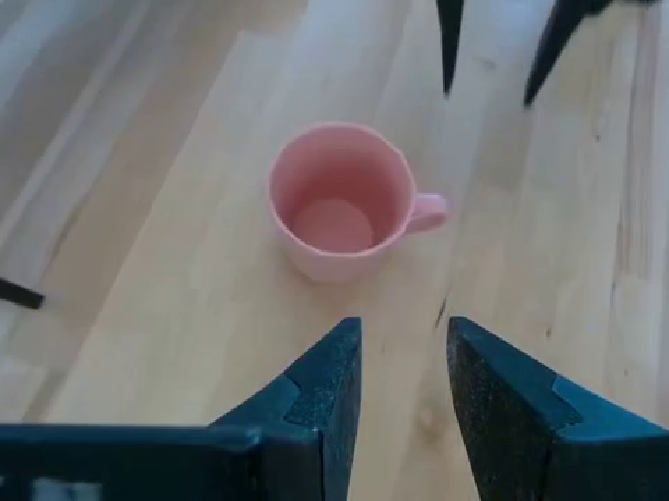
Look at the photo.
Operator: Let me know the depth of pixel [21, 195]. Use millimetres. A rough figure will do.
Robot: 351 mm
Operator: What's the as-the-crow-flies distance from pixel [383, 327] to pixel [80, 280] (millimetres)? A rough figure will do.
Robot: 224 mm
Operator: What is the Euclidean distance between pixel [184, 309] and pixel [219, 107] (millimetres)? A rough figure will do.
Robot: 173 mm
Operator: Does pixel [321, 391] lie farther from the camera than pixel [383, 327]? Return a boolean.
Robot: false
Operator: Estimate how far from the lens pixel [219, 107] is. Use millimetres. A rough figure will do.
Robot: 389 mm
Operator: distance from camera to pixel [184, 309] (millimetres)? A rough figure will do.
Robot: 334 mm
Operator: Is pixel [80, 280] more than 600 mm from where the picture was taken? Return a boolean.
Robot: false
